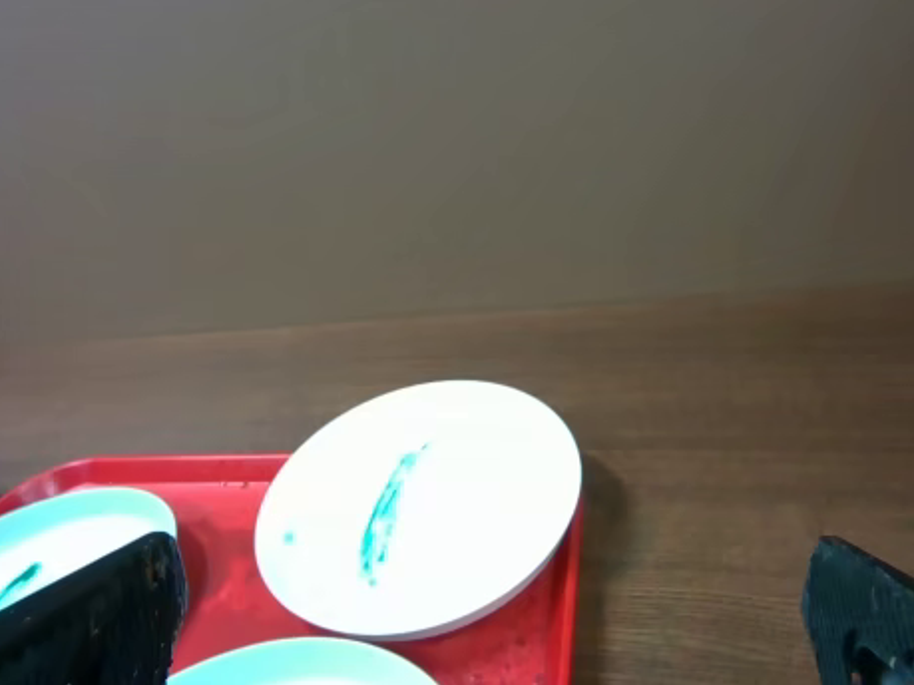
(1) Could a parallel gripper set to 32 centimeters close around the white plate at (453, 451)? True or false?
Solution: True.
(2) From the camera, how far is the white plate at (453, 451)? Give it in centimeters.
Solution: 40.5
